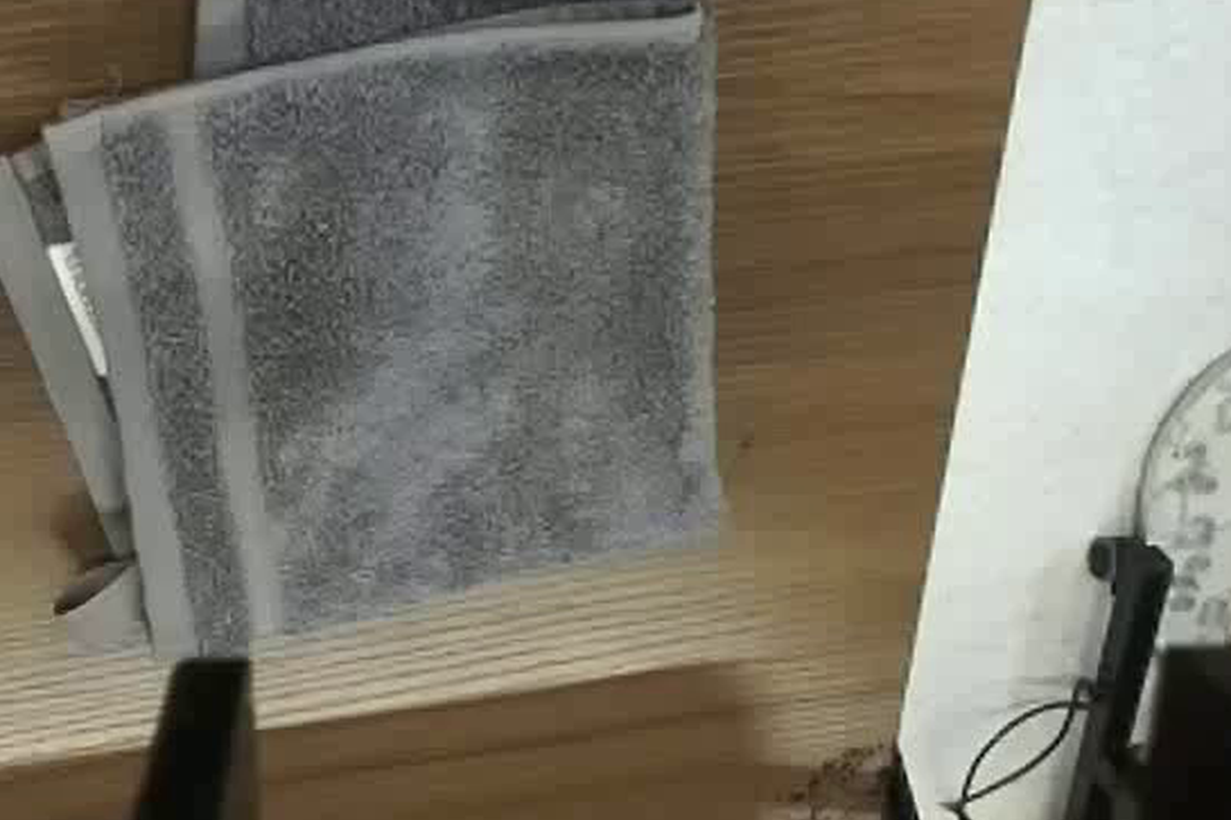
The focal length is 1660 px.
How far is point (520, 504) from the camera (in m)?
0.49
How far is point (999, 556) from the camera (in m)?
1.31
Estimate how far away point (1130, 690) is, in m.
1.39
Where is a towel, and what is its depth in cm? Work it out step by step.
Location: (373, 267)
Endpoints: (30, 346), (708, 187)
Size in pixels = sqrt((708 - 30)^2 + (346 - 187)^2) = 696 px
Physical size: about 18.8 cm
Distance from the camera = focal length * physical size / size in pixels = 1660 * 18.8 / 696 = 44.8 cm
